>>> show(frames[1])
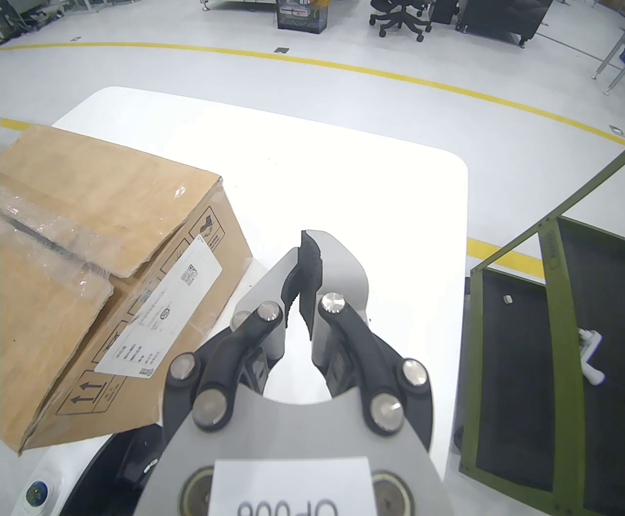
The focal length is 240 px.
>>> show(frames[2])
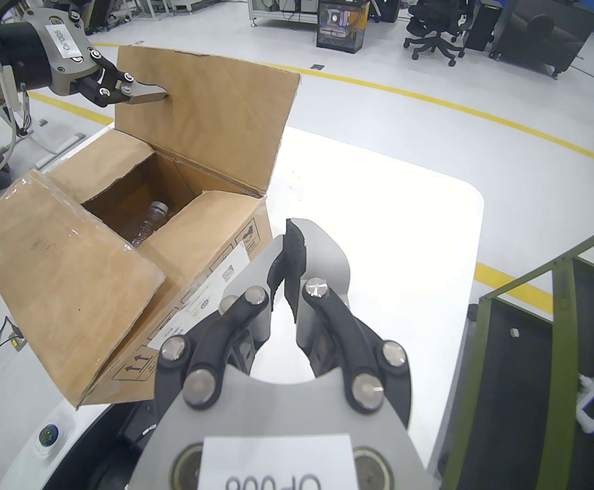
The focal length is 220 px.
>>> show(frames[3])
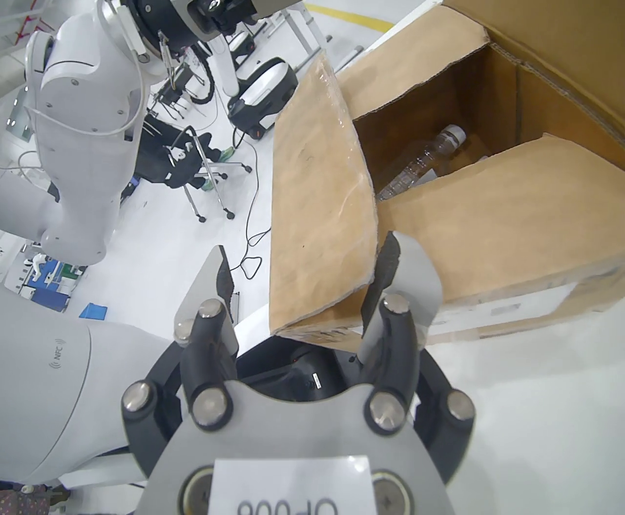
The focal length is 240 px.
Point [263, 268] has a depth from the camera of 1.428 m.
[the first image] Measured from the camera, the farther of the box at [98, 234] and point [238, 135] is point [238, 135].
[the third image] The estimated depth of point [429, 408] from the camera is 0.071 m.
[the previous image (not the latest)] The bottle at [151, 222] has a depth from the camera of 0.381 m.
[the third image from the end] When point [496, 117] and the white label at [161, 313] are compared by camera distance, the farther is point [496, 117].
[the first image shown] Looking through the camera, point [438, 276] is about 0.335 m away.
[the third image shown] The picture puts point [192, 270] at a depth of 1.972 m.
